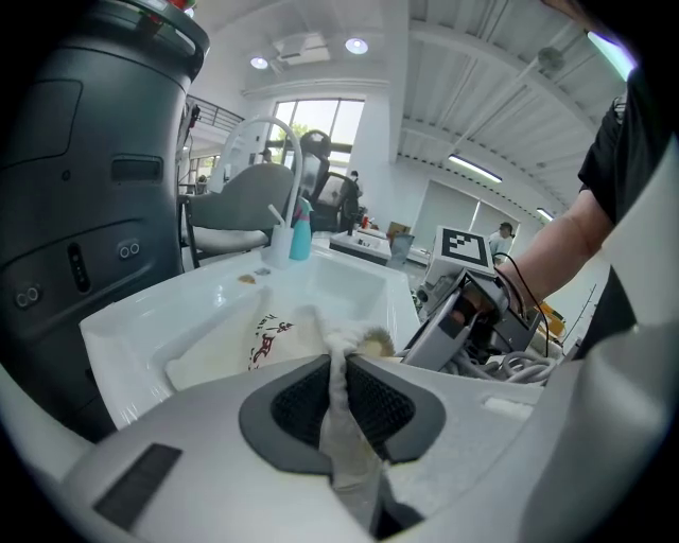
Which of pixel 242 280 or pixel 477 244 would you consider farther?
pixel 242 280

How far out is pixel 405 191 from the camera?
156.42 inches

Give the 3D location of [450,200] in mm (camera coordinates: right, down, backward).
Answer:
(3162, -2054, -3754)

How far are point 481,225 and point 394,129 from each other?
361.2cm

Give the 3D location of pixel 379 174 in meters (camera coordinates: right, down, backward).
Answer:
(1.157, -2.790, -4.007)

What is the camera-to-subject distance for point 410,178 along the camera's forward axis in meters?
3.826

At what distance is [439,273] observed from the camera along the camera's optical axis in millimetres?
163

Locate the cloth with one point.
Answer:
(340,420)

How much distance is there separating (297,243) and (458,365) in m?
0.504

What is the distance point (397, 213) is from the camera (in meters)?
4.221

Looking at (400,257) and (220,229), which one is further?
(400,257)

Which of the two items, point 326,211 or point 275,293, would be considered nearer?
point 275,293

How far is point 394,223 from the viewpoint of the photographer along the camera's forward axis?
4256 millimetres

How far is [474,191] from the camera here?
3.389 m

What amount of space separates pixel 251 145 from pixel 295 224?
638.4 centimetres

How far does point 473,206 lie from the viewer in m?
3.576

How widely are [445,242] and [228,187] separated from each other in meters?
0.630

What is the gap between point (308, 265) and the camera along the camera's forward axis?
552mm
